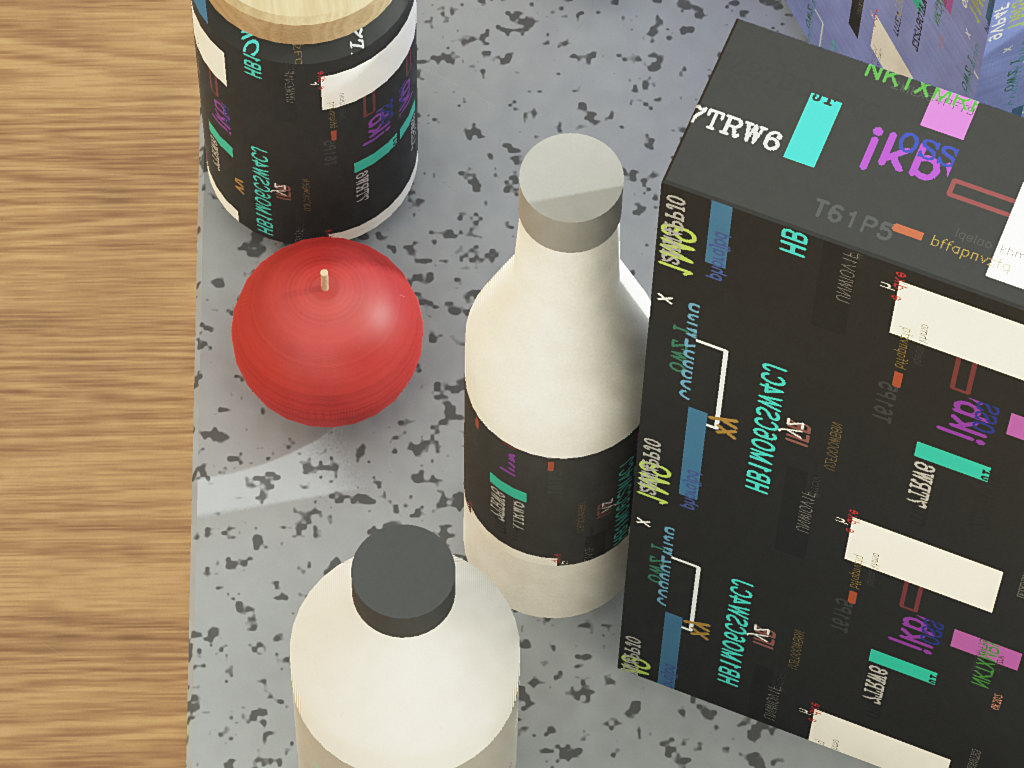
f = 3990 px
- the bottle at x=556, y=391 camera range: 3.9 ft
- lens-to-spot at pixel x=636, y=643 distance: 4.3 ft
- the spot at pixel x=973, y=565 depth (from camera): 3.8 ft
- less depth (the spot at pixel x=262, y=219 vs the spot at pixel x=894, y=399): The spot at pixel x=894, y=399
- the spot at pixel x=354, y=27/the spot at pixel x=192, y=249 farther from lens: The spot at pixel x=192, y=249
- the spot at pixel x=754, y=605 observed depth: 4.1 ft
